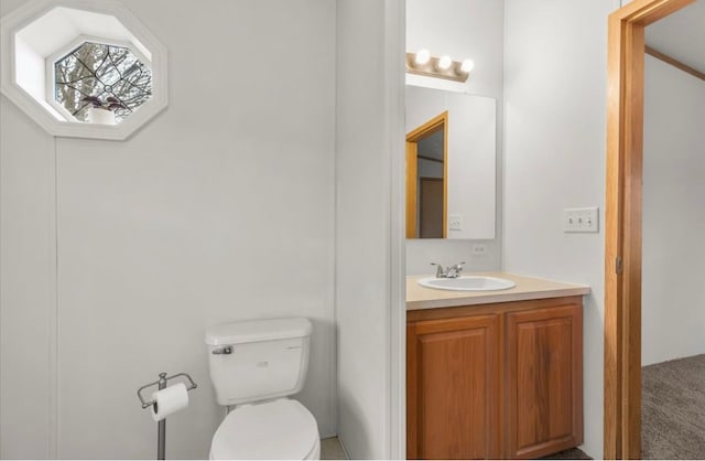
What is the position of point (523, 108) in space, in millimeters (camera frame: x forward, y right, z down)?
(2051, 1032, -734)

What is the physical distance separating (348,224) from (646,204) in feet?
7.78

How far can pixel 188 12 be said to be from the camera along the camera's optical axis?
1564mm

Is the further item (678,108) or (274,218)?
(678,108)

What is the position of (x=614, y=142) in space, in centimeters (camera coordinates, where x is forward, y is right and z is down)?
(151, 116, -39)

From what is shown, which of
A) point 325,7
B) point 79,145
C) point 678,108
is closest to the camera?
point 79,145

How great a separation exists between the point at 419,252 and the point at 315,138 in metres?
0.91

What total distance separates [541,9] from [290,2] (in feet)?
4.62

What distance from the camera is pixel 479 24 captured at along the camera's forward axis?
2.17 m

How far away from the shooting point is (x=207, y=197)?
1.60 meters

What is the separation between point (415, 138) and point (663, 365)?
2.53 metres

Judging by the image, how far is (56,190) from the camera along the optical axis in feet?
4.67

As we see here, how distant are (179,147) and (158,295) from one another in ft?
2.23

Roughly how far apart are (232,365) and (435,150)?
160cm

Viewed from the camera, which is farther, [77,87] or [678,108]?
[678,108]

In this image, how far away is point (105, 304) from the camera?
4.87 feet

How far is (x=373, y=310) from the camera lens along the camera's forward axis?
1304 mm

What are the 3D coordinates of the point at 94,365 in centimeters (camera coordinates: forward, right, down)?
(147, -112, 58)

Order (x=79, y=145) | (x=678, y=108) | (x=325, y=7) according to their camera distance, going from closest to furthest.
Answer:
1. (x=79, y=145)
2. (x=325, y=7)
3. (x=678, y=108)

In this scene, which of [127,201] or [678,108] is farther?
[678,108]

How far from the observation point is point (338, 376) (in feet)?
5.79

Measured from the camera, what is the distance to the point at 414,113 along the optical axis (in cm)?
204

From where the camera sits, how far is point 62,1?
1423mm
